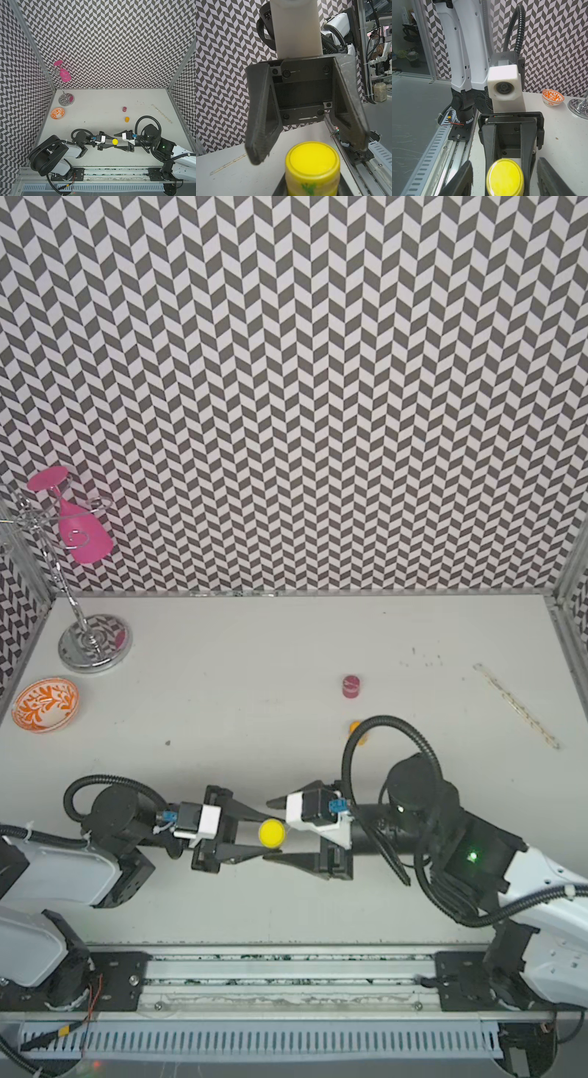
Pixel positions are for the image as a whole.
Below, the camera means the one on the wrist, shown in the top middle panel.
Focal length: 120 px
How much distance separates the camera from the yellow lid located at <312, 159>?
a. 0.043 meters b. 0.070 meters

b

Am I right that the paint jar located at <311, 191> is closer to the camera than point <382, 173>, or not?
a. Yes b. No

a

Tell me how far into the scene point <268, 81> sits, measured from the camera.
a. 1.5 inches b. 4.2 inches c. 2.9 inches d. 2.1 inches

b

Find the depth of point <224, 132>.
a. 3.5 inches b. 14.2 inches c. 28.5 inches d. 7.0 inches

c

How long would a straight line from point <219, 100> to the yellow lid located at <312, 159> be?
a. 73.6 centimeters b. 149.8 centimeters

a

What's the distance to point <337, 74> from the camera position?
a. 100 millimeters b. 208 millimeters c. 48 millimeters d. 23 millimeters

a

